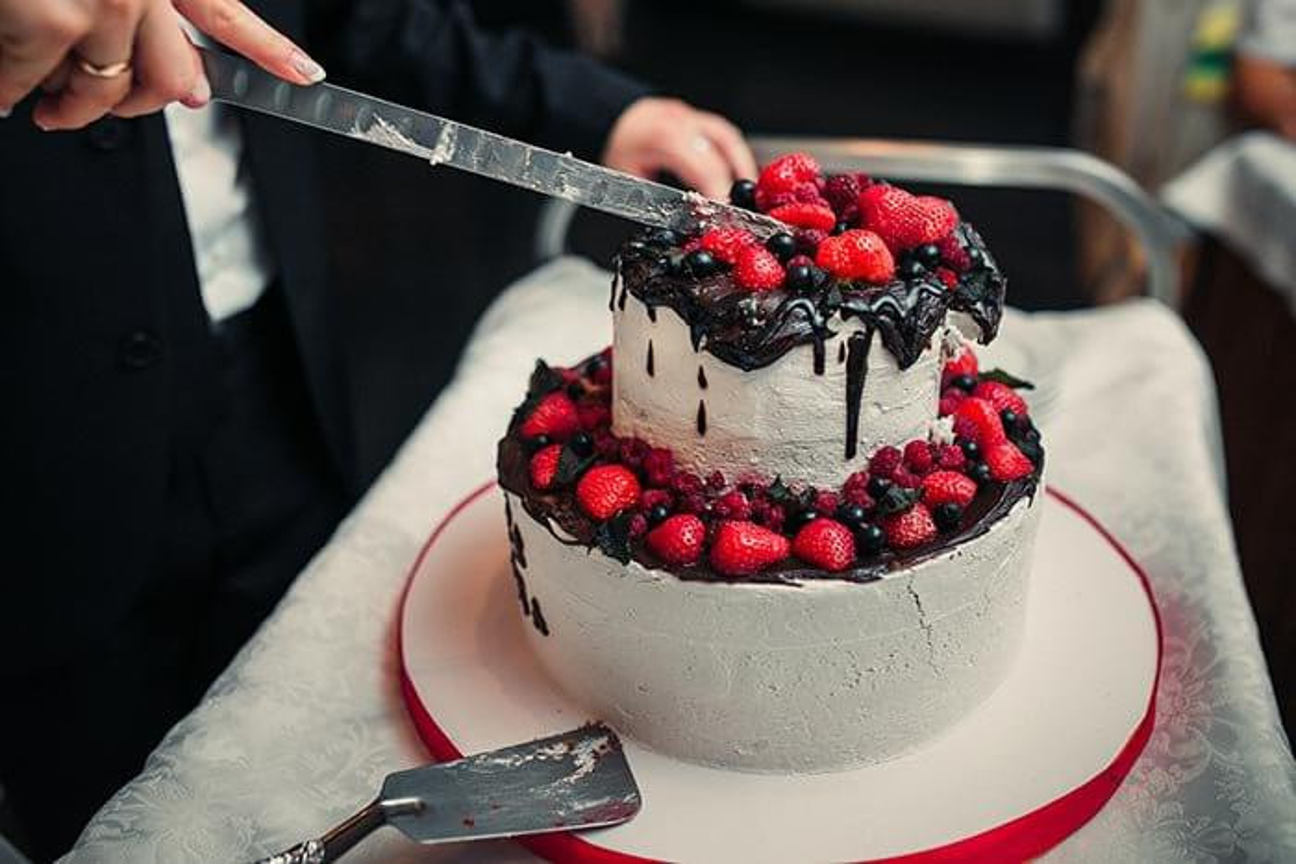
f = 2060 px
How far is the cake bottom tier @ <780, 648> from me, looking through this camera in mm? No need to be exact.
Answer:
924 millimetres
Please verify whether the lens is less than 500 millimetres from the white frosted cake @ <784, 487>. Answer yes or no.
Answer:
no
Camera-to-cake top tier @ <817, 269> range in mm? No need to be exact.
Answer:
921 millimetres
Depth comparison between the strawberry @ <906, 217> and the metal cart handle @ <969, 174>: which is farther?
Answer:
the metal cart handle
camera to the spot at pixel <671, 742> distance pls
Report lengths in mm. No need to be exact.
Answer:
957 millimetres
